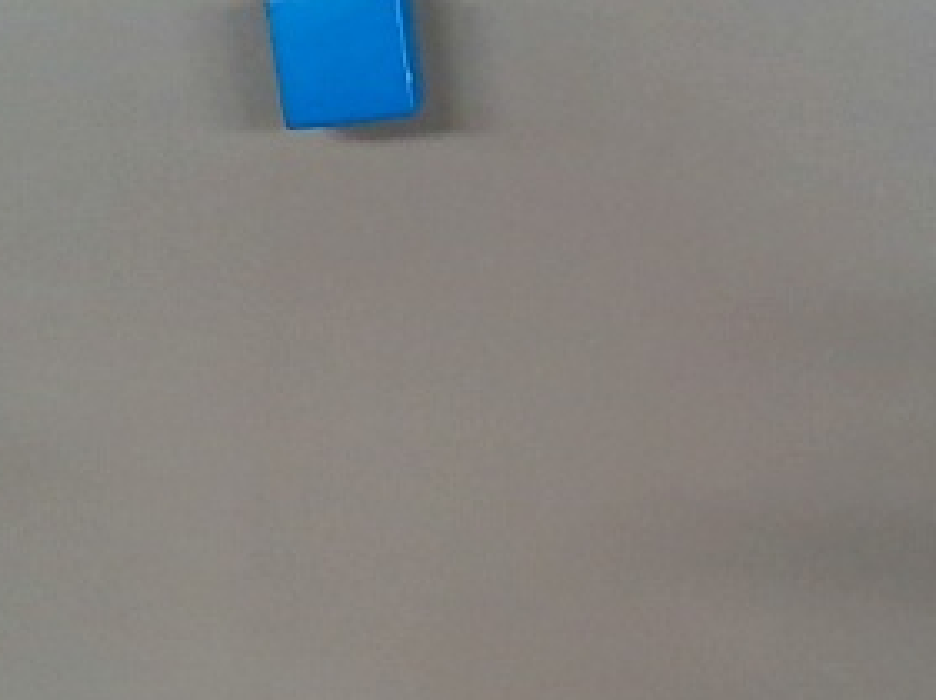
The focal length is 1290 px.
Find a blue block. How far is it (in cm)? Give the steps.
Position in the image: (344, 38)
Opposite edges: (278, 63), (416, 44)
Size in the image = √((416 − 278)² + (63 − 44)²) = 139 px
Physical size ≈ 5.2 cm
Depth = focal length × physical size / size in the image = 1290 × 5.2 / 139 = 48.3 cm
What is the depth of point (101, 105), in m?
0.53
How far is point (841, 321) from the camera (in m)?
0.55
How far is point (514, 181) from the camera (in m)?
0.53
